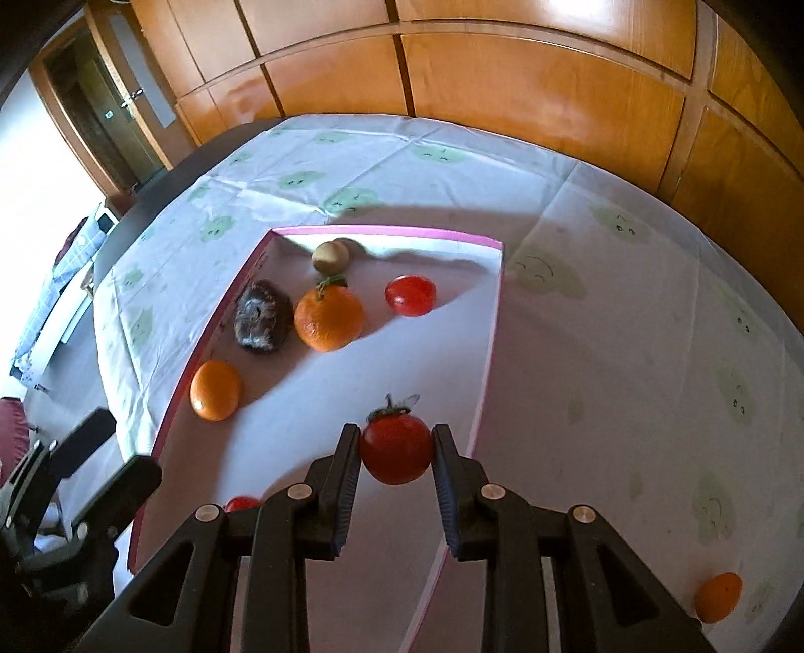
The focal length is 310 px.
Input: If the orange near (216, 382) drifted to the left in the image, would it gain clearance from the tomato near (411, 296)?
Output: yes
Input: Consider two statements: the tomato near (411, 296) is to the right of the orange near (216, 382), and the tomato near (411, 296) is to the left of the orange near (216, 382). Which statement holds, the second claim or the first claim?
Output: the first claim
